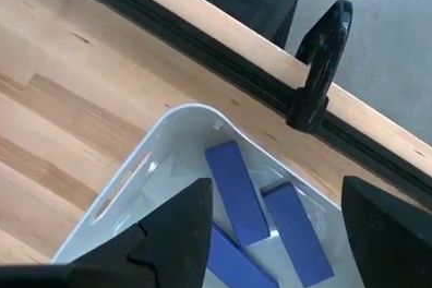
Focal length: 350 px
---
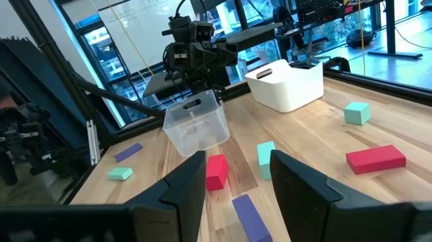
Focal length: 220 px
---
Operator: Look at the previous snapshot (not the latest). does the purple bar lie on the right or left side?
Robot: right
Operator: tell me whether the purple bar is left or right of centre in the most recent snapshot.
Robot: left
